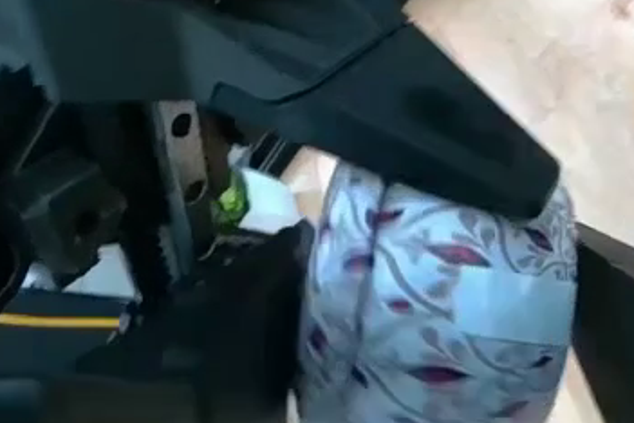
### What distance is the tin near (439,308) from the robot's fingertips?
3.0 centimeters in a straight line.

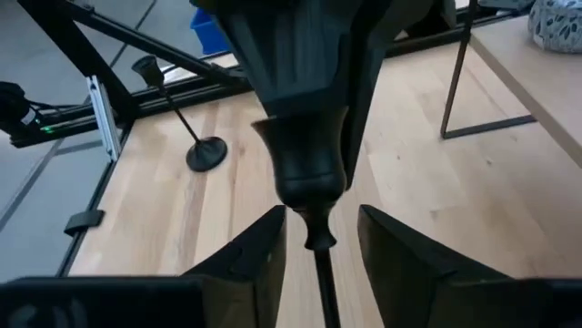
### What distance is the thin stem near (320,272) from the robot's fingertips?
2.1 centimeters in a straight line.

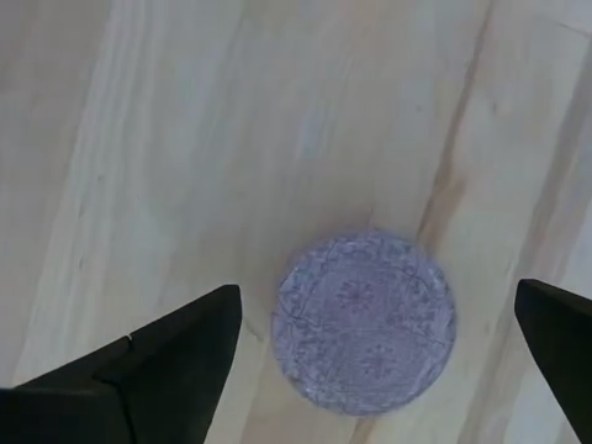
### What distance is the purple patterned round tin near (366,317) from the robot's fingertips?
2.0 centimeters in a straight line.

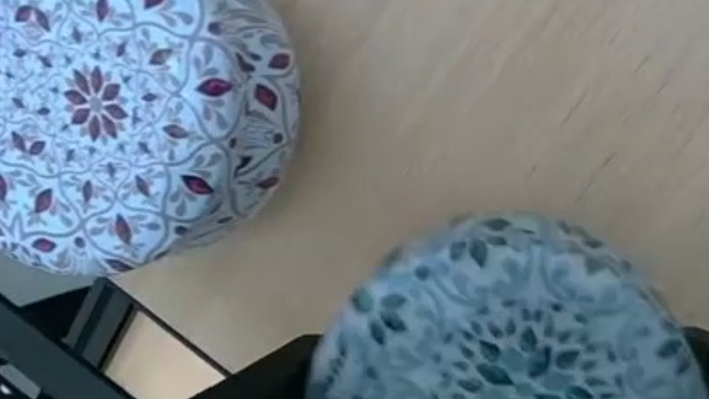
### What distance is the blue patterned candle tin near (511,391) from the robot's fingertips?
3.7 centimeters in a straight line.

